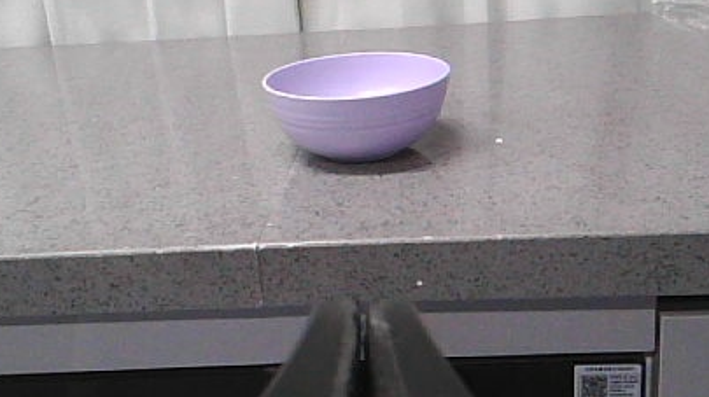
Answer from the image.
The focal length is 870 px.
Query: How far apart are the jaw tips and the lavender bowl (cm)? Just the number.
Result: 43.3
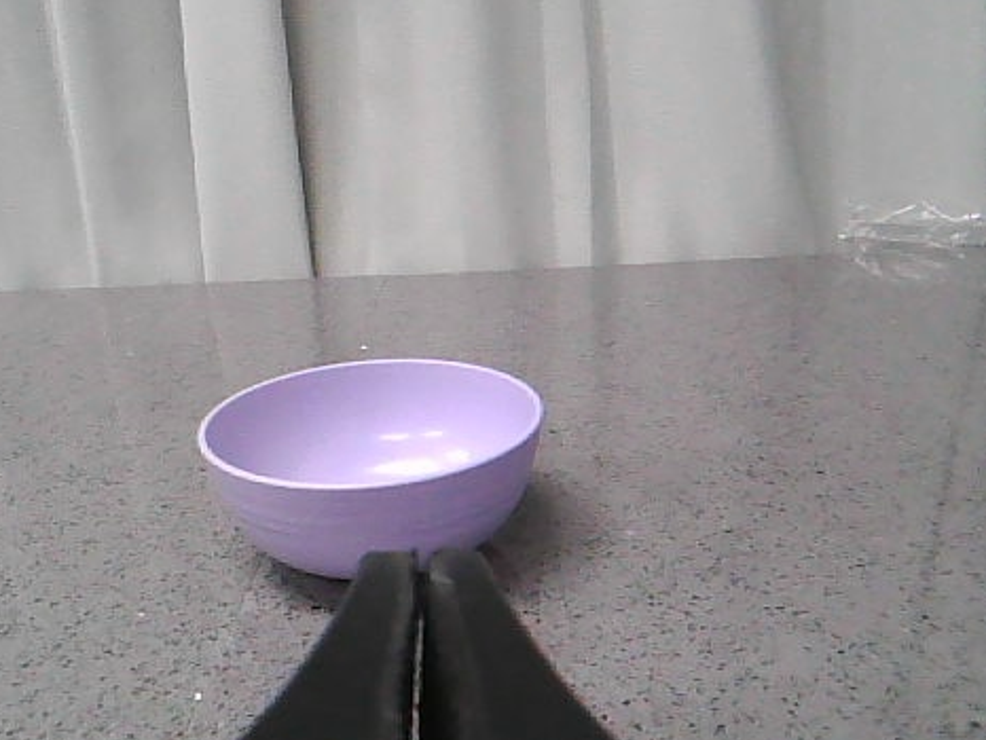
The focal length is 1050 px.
Query: How far apart are the jaw tips and the lavender bowl (cm)? Just the number.
Result: 33.3
